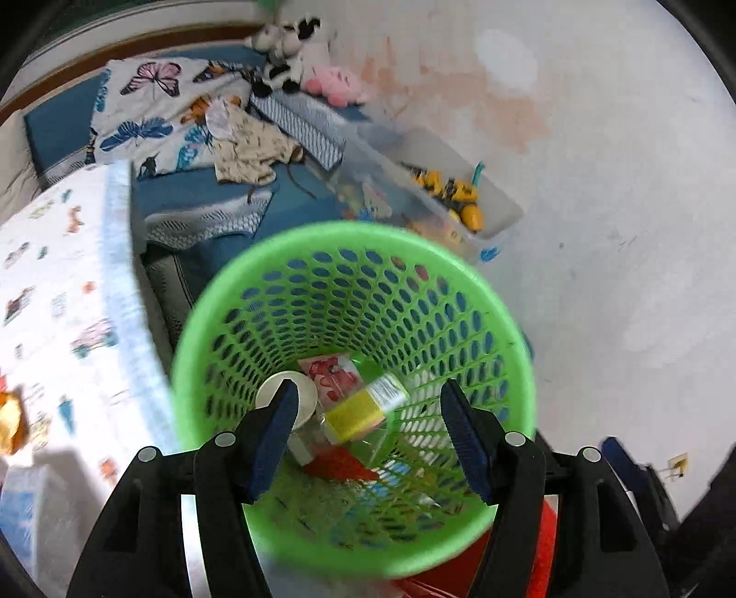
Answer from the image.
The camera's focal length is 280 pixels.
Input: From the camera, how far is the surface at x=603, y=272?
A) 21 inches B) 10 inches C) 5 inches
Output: A)
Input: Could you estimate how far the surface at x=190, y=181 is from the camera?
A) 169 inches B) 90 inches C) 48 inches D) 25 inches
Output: D)
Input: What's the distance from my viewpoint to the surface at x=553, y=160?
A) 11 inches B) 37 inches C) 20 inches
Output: C)
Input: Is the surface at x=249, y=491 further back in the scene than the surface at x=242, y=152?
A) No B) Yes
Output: A)
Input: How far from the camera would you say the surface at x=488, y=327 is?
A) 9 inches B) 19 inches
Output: A)
